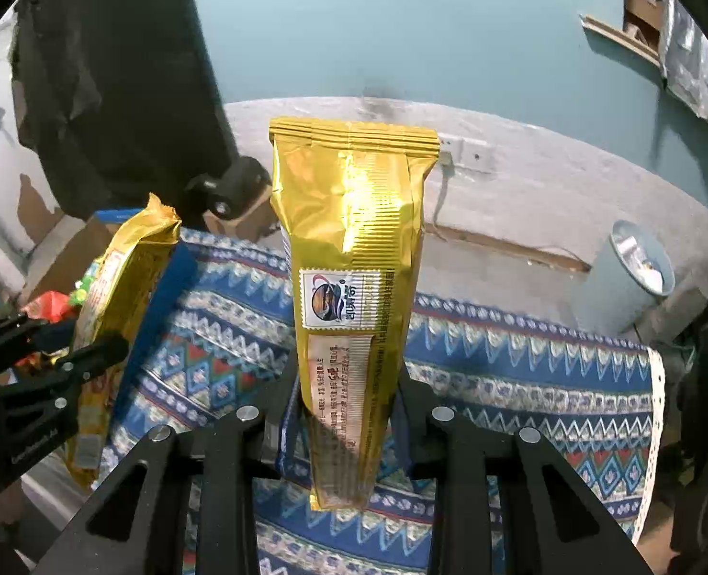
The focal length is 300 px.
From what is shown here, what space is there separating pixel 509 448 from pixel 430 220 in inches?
34.54

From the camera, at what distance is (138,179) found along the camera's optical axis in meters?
0.61

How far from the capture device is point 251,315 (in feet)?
1.07

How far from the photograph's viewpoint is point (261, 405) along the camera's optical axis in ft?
0.27

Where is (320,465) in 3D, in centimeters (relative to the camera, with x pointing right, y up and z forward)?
(-1.4, -7.6, 10.9)

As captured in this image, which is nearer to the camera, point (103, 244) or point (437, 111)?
point (103, 244)

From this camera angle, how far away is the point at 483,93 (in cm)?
52.1

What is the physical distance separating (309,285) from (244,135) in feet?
3.31

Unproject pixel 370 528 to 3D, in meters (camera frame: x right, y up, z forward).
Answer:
(0.017, -0.214, 0.198)

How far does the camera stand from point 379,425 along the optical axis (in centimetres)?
9.8

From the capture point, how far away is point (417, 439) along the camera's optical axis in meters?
0.07

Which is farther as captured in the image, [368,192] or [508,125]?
[508,125]

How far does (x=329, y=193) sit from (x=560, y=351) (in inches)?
12.08

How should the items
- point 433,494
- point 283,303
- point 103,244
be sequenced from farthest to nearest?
1. point 103,244
2. point 283,303
3. point 433,494

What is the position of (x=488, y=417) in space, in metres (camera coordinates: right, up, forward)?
(0.133, -0.127, 0.248)

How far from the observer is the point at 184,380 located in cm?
27.3

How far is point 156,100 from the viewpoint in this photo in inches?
21.67

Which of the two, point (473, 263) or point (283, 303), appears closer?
point (283, 303)

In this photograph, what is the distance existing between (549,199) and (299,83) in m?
0.75

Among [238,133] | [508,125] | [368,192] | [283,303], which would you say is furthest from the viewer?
[238,133]

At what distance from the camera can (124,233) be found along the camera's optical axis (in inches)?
5.51

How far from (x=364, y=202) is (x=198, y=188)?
95.4 cm

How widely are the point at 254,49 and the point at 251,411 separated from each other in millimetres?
905
